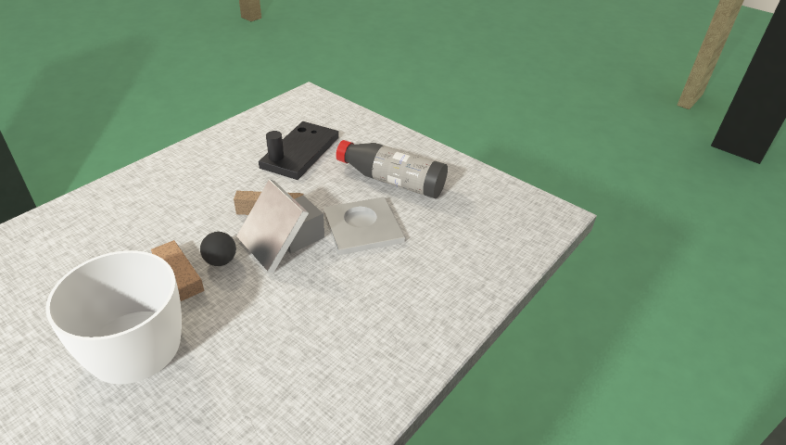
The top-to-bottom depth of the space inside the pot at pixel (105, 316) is 3 in.
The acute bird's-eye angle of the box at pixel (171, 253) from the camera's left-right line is 53°.
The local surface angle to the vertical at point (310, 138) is 89°.
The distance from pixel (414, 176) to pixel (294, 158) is 7 in.
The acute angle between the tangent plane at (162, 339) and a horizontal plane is 84°.
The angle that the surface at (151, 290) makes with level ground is 81°.
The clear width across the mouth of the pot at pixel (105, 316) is 4 in.
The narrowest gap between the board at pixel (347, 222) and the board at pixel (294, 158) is 3 in.
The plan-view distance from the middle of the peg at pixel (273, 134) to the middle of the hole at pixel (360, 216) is 7 in.
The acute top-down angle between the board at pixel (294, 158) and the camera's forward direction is 21°.
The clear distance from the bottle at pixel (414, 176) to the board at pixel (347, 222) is 1 in.
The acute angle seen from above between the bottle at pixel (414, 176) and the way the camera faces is 66°.
